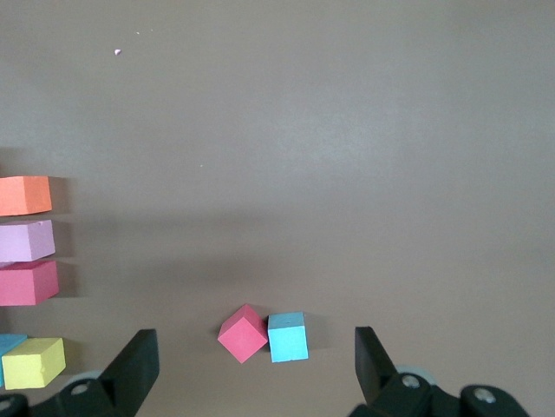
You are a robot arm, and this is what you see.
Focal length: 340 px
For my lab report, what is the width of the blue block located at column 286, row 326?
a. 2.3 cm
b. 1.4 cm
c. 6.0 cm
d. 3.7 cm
c. 6.0 cm
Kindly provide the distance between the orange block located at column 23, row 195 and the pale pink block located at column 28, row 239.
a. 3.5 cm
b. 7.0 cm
b. 7.0 cm
